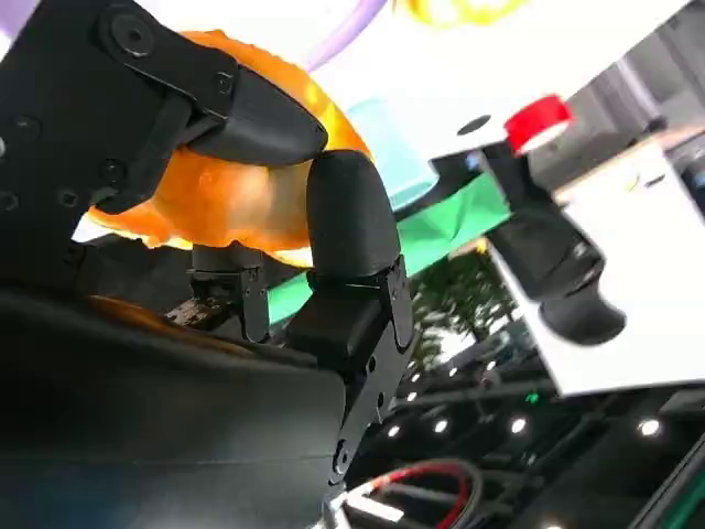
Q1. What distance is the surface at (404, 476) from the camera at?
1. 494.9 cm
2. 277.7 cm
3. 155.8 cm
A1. 1

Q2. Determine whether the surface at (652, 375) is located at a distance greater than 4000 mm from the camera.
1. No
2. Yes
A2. 1

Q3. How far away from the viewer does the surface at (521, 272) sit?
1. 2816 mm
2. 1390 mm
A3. 2

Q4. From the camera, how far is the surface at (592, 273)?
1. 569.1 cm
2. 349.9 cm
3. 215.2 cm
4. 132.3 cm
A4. 4

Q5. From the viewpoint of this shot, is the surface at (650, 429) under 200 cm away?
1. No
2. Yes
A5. 1

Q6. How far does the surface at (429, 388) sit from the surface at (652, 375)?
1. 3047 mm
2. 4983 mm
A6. 1

